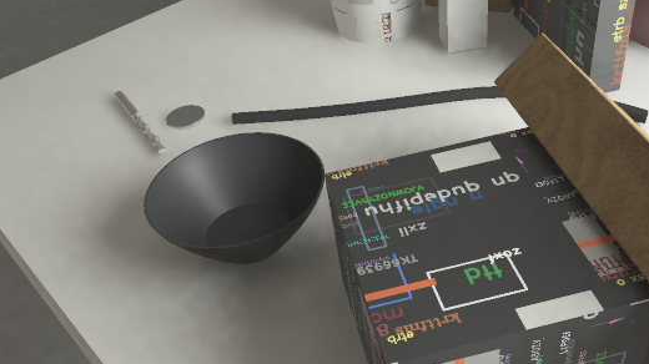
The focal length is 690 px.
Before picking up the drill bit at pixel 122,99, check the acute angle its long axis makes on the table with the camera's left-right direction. Approximately 59 degrees
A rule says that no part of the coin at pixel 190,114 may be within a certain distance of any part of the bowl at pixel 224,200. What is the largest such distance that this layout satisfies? Approximately 8.1 cm
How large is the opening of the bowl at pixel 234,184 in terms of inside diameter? Approximately 8.2 cm
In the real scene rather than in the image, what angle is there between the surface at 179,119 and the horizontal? Approximately 0 degrees
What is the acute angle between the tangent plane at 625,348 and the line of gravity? Approximately 0 degrees
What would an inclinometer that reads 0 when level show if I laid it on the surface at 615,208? Approximately 42 degrees
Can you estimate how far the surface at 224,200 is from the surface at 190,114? Approximately 10.4 cm
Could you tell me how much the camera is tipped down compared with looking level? Approximately 38 degrees
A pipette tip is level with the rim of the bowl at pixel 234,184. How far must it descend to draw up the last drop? Approximately 2.9 cm
